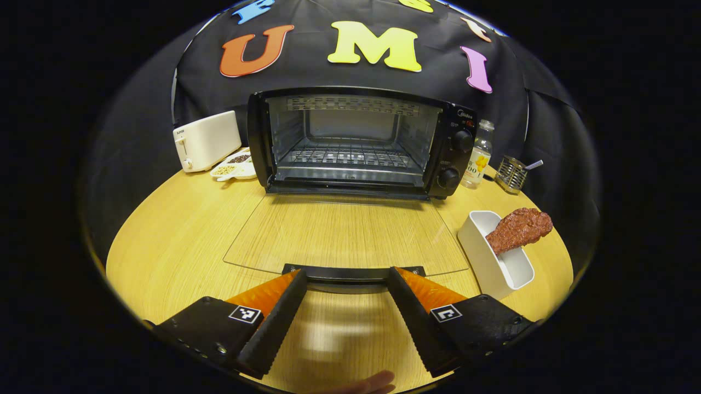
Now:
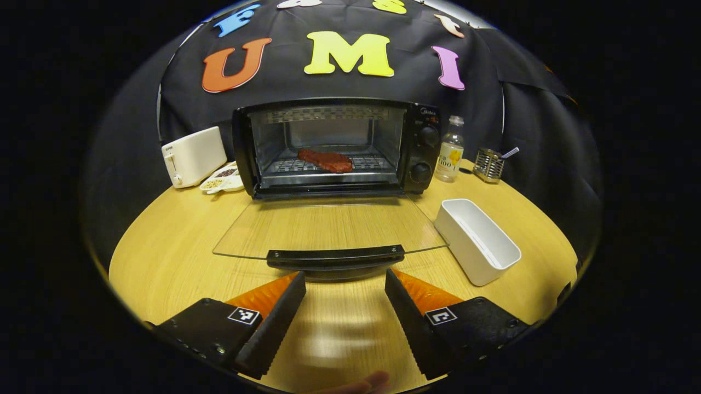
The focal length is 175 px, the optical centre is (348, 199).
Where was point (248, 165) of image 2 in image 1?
[263, 155]
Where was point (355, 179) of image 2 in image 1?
[377, 178]
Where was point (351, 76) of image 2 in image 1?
[377, 68]
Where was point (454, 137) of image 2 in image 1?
[483, 142]
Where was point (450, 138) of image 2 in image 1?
[479, 143]
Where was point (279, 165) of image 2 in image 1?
[296, 155]
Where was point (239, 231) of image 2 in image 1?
[248, 226]
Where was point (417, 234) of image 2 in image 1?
[439, 245]
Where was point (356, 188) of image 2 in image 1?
[378, 188]
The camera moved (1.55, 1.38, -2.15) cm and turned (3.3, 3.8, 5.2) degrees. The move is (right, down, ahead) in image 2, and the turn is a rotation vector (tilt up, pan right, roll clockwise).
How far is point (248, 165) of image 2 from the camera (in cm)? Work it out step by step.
Match in image 1: (263, 155)
Lens distortion: too large to triangulate
Estimated depth ≈ 24.8 cm
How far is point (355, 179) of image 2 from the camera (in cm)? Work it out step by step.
Match in image 1: (377, 178)
Lens distortion: small
Without the rotation = (377, 178) rotated by (-3.3, -3.8, -5.2) degrees = (364, 186)
Shift in x = 364 − 355 = 9 px, too small to triangulate
Estimated depth ≈ 29.4 cm
